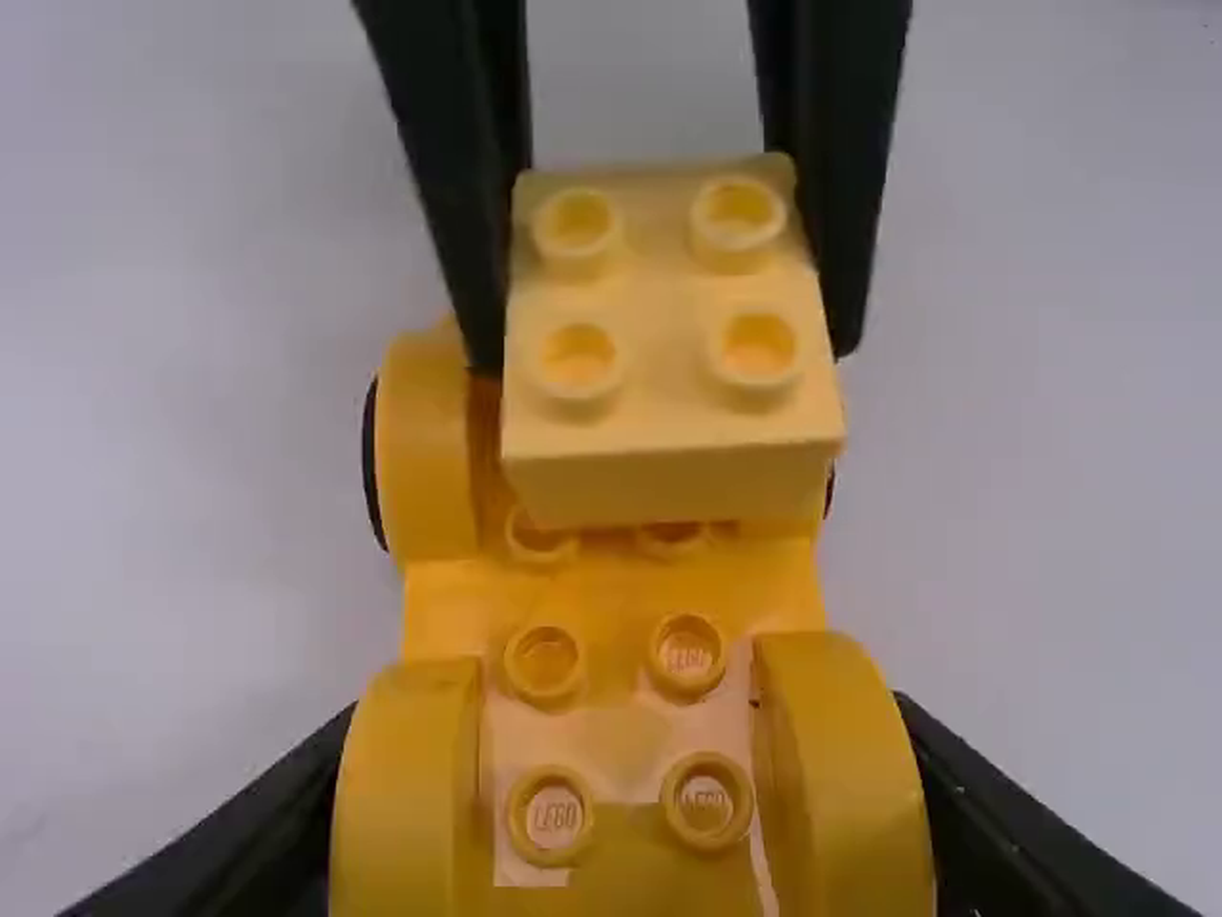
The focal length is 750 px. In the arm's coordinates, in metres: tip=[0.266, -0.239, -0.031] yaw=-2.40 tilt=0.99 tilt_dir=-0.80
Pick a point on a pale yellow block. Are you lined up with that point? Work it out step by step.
Pale yellow block: at (671, 419)
Where the gripper would land if lowered vertically: (631, 736)
Offset right in the picture ≈ 0.005 m
Offset up in the picture ≈ 0.021 m
Picture right, in the arm's axes = (cos(yaw), sin(yaw)) = (cos(-2.40), sin(-2.40)) = (-0.737, -0.675)
Picture up, in the arm's axes = (-sin(yaw), cos(yaw)) = (0.675, -0.737)
Move = offset right * picture right + offset up * picture up = 0.005 * (-0.737, -0.675) + 0.021 * (0.675, -0.737) = (0.010, -0.019) m
Goal = tip + move = (0.266, -0.239) + (0.010, -0.019) = (0.276, -0.258) m
Distance to move = sqrt(0.010^2 + (-0.019)^2) = 0.021 m
Lined up (within 0.02 m)? 0.021 >= 0.02, so no
